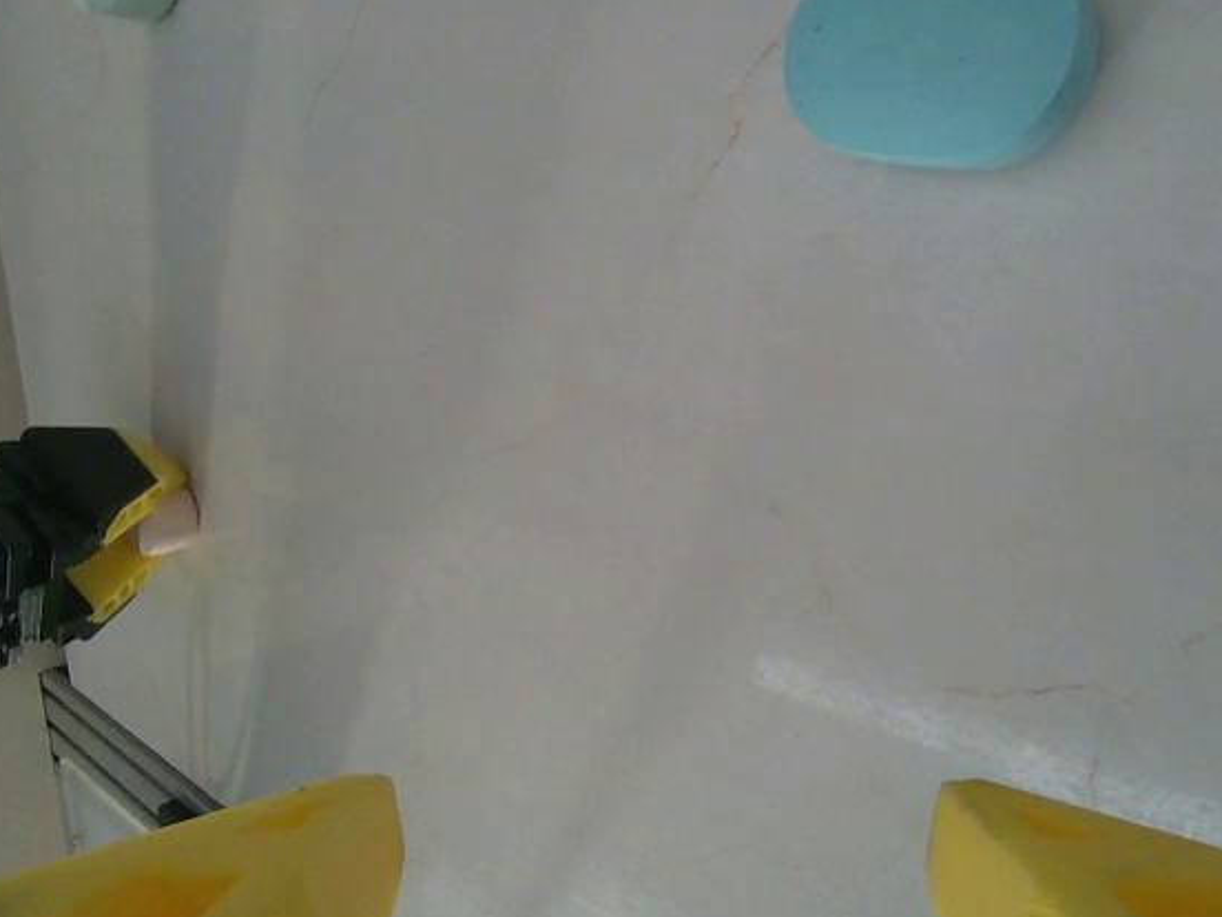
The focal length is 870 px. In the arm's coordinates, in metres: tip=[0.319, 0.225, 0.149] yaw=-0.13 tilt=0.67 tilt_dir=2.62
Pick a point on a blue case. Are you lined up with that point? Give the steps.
Blue case: pixel (939, 67)
Going straight down, the gripper lands at: (1010, 552)
Offset right in the image ≈ -0.015 m
Offset up in the image ≈ 0.098 m
Image right, in the arm's axes = (cos(yaw), sin(yaw)) = (cos(-0.13), sin(-0.13)) = (0.992, -0.130)
Image up, in the arm's axes = (-sin(yaw), cos(yaw)) = (0.130, 0.992)
Move = offset right * image right + offset up * image up = -0.015 * (0.992, -0.130) + 0.098 * (0.130, 0.992) = (-0.002, 0.099) m
Goal = tip + move = (0.319, 0.225) + (-0.002, 0.099) = (0.317, 0.324) m
Length of the move = sqrt((-0.002)^2 + 0.099^2) = 0.099 m
Lined up (within 0.02 m)? 0.099 >= 0.02, so no
